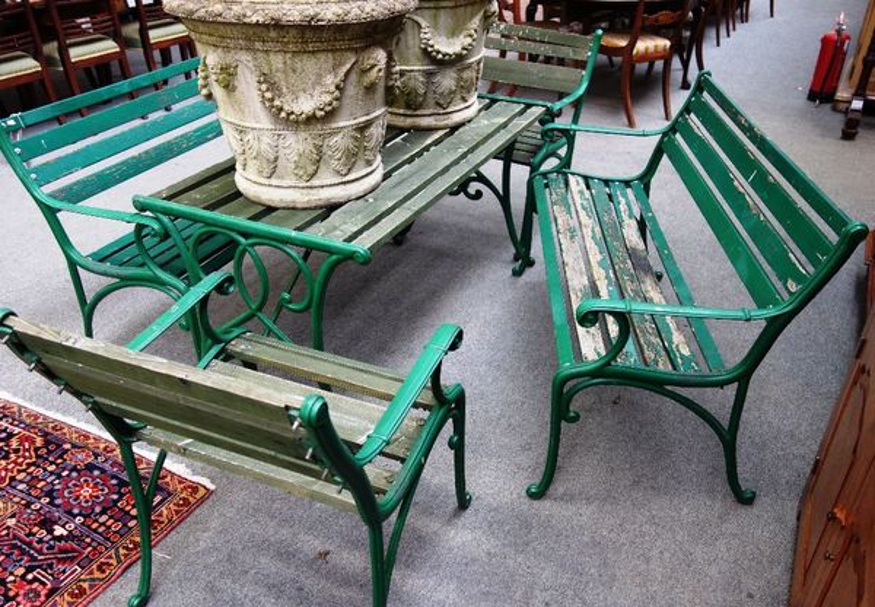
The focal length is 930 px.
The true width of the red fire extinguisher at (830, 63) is 0.14m.
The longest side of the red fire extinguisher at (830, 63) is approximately 0.48m.
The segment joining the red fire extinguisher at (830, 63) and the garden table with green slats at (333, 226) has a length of 3.63m.
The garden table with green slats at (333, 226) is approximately 0.53m in width.
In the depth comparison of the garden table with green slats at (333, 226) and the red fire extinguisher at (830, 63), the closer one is the garden table with green slats.
